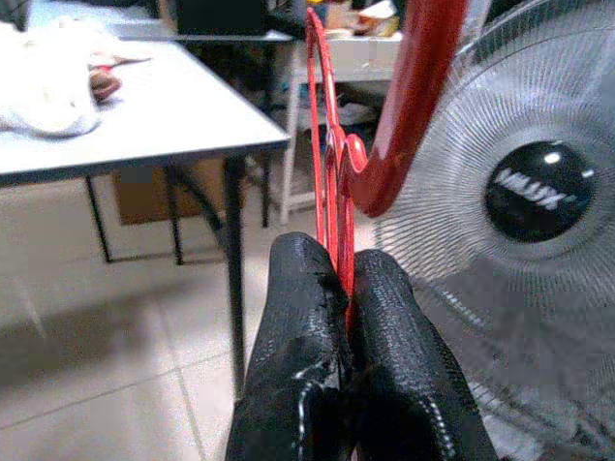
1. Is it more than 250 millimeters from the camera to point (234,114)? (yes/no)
Yes
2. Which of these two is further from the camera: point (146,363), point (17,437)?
point (146,363)
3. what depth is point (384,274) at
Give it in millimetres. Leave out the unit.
76
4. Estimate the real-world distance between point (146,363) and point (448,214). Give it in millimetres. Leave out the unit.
933
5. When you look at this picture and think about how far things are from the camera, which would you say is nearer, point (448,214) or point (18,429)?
point (448,214)
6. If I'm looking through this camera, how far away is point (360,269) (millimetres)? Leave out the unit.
79
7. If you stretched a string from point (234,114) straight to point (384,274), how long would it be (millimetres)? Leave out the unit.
561
